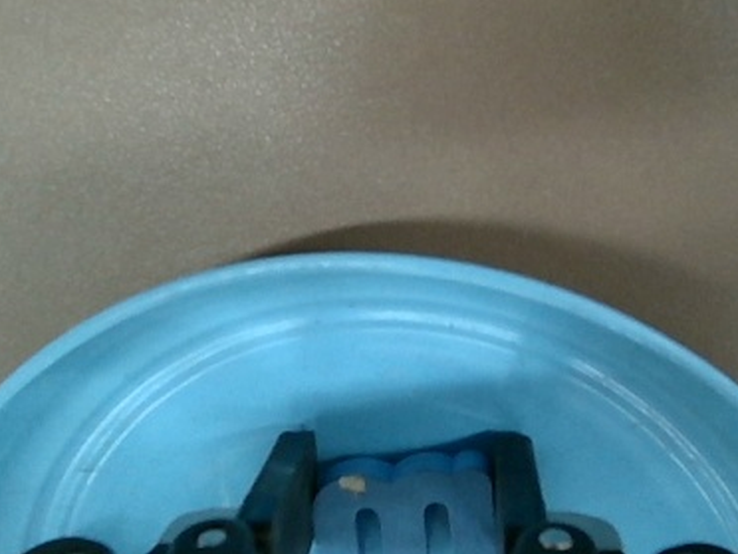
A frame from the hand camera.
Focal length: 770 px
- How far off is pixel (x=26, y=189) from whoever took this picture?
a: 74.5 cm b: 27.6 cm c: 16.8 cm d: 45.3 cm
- c
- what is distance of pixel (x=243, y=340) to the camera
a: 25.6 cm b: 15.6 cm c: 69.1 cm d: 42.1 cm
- b
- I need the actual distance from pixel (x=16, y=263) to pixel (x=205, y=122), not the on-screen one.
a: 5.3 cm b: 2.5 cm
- a
